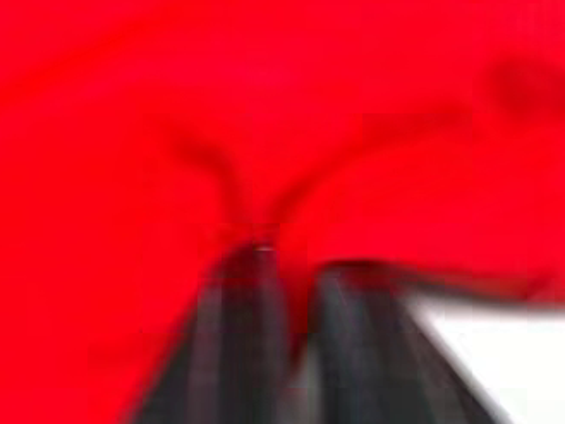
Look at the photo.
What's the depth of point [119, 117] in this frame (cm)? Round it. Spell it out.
Eleven centimetres

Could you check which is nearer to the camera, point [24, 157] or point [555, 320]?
Point [555, 320]

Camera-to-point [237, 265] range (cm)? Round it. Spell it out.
Nine centimetres

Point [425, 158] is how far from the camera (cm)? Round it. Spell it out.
Ten centimetres

